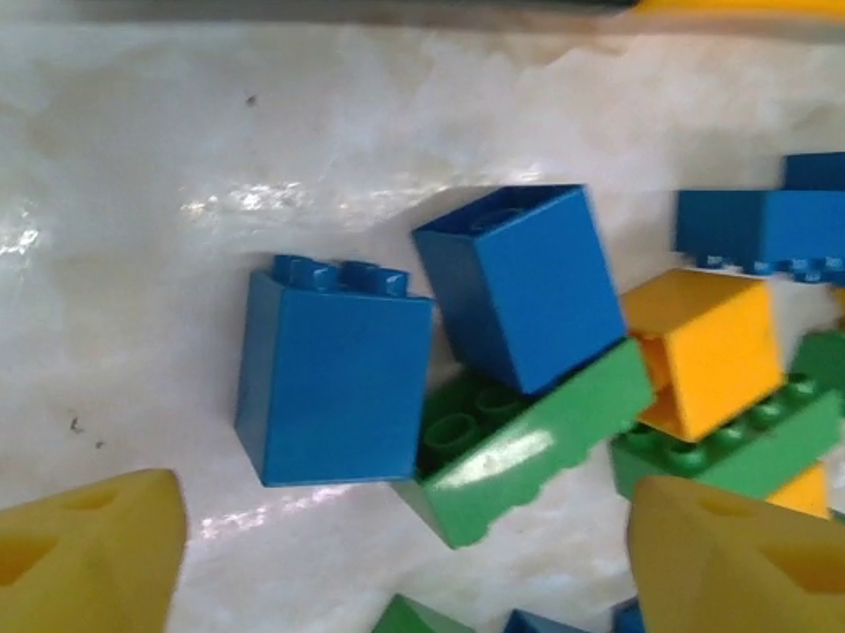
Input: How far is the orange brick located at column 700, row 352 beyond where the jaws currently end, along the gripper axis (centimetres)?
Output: around 7.0 cm
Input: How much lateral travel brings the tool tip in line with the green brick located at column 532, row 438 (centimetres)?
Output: 2.9 cm to the right
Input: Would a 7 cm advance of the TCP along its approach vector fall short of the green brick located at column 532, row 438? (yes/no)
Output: no
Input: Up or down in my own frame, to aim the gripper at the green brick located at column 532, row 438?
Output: down
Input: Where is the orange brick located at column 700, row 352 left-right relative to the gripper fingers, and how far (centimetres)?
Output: 7.6 cm to the right
